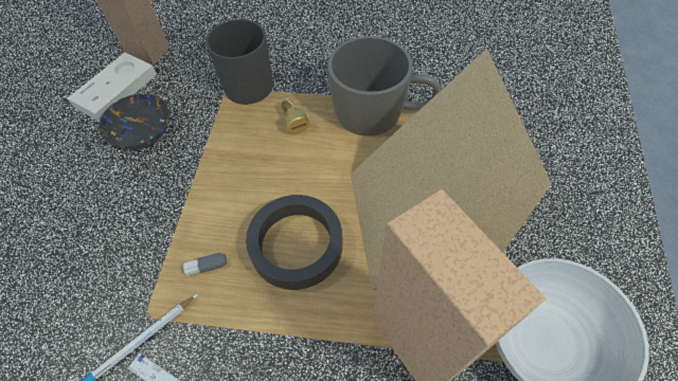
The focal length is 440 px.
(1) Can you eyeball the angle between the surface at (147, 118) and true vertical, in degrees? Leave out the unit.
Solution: 90
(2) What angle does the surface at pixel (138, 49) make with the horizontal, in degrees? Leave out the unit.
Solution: 90
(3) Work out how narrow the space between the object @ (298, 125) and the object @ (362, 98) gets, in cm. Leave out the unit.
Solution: 3.5
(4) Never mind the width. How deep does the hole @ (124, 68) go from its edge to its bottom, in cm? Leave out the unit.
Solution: 0.7
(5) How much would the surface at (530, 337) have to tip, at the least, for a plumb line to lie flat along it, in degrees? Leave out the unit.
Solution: 90
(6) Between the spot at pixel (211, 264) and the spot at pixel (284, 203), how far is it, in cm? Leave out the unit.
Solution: 10.0
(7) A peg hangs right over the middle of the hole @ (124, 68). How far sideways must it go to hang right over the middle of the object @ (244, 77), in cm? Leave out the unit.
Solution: 17.6
